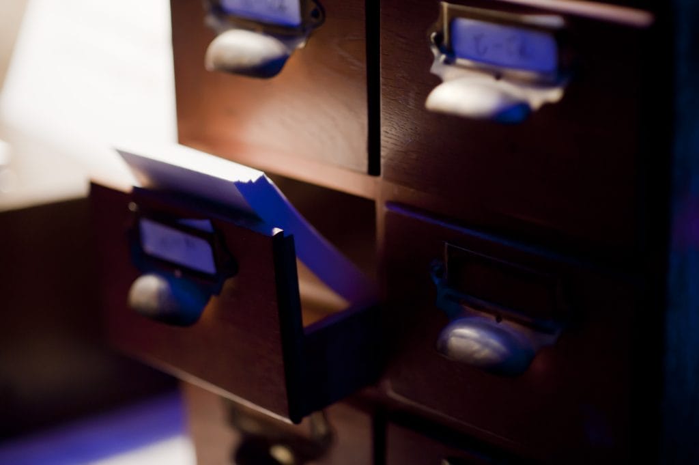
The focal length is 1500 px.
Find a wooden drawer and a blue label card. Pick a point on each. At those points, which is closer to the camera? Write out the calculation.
Wooden drawer: pixel (231, 317), depth ≈ 82.4 cm
Blue label card: pixel (504, 46), depth ≈ 74.1 cm
Depths: 74.1 < 82.4
Answer: blue label card
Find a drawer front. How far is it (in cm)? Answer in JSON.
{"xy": [221, 326], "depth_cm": 83.5}
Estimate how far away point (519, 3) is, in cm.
73.3
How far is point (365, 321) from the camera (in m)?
0.855
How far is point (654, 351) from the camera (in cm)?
75.1
